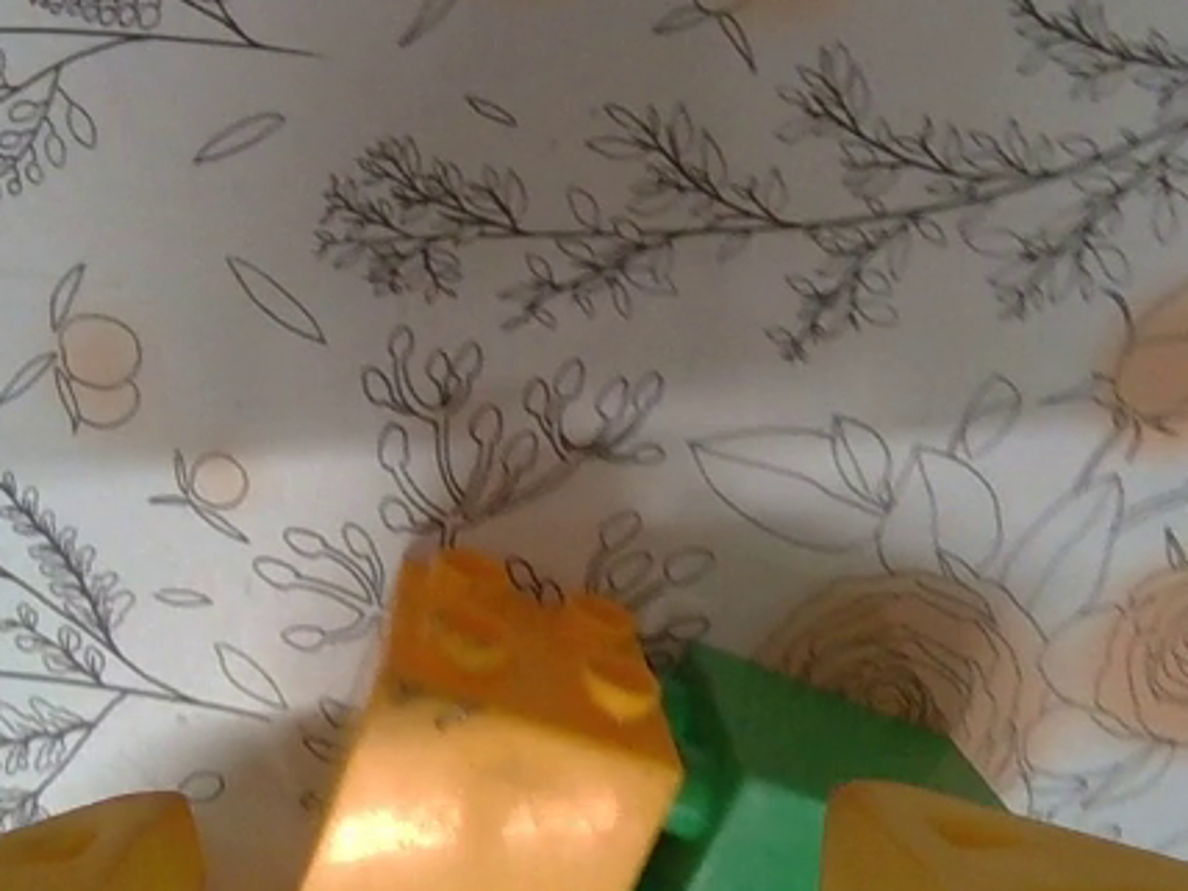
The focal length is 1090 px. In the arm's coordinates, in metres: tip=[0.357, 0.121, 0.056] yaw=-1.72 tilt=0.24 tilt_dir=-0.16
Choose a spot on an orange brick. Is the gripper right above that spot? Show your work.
Orange brick: at (478, 828)
Where the gripper would land: (510, 770)
Error right in the image ≈ -0.003 m
Error up in the image ≈ -0.007 m
Image right, in the arm's axes = (cos(yaw), sin(yaw)) = (cos(-1.72), sin(-1.72)) = (-0.149, -0.989)
Image up, in the arm's axes = (-sin(yaw), cos(yaw)) = (0.989, -0.149)
Move = error right × image right + error up × image up = -0.003 × (-0.149, -0.989) + (-0.007) × (0.989, -0.149) = (-0.006, 0.004) m
New position = tip + move = (0.357, 0.121) + (-0.006, 0.004) = (0.351, 0.125) m
Distance to move = √((-0.006)² + 0.004²) = 0.007 m
Lined up (within 0.02 m)? 0.007 < 0.02, so yes
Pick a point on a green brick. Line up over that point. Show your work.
Green brick: at (784, 859)
Where the gripper would land: (510, 770)
Error right in the image ≈ 0.028 m
Error up in the image ≈ -0.011 m
Image right, in the arm's axes = (cos(yaw), sin(yaw)) = (cos(-1.72), sin(-1.72)) = (-0.149, -0.989)
Image up, in the arm's axes = (-sin(yaw), cos(yaw)) = (0.989, -0.149)
Move = error right × image right + error up × image up = 0.028 × (-0.149, -0.989) + (-0.011) × (0.989, -0.149) = (-0.015, -0.026) m
New position = tip + move = (0.357, 0.121) + (-0.015, -0.026) = (0.342, 0.095) m
Distance to move = √((-0.015)² + (-0.026)²) = 0.030 m
Lined up already (within 0.02 m)? 0.030 ≥ 0.02, so no
